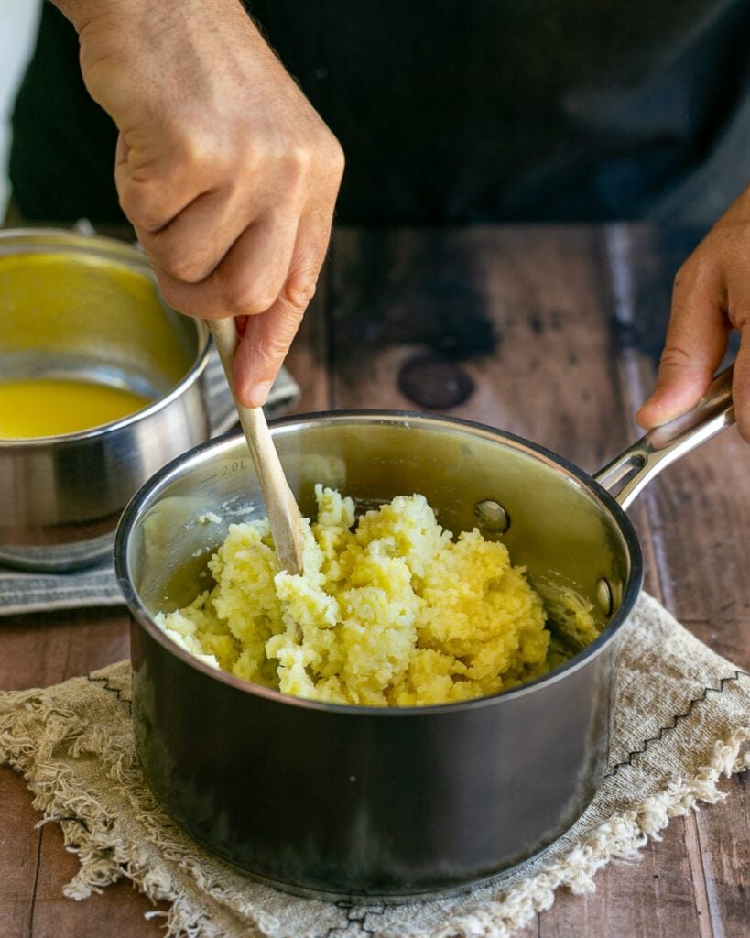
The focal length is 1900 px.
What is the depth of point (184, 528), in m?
0.77
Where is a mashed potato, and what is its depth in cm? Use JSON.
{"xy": [367, 610], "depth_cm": 72.5}
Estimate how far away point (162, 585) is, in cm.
76.7
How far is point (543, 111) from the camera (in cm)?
101.6
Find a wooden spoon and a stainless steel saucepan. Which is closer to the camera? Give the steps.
Wooden spoon: at (265, 459), depth ≈ 72.8 cm
Stainless steel saucepan: at (387, 757), depth ≈ 64.1 cm
Comparison: 64.1 < 72.8
Closer: stainless steel saucepan
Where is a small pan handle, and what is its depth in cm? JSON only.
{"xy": [668, 441], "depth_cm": 75.9}
